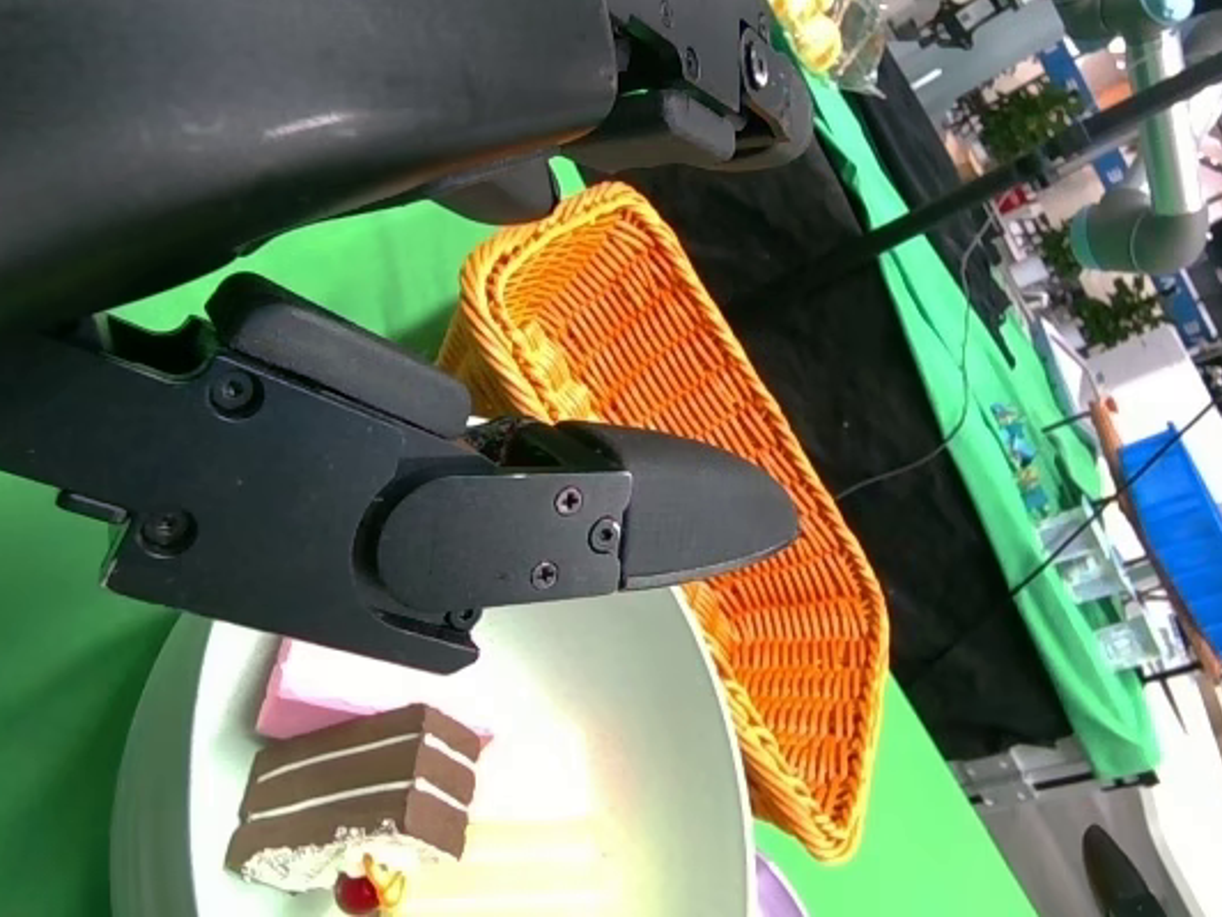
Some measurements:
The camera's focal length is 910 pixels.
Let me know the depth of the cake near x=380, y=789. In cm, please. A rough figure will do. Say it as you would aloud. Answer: twenty-three centimetres
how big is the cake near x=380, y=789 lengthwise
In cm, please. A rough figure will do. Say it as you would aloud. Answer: six centimetres
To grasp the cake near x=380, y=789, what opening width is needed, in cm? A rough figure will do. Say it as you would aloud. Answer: three centimetres
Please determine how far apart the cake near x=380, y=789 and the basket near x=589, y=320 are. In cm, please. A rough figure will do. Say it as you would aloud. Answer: twenty-nine centimetres
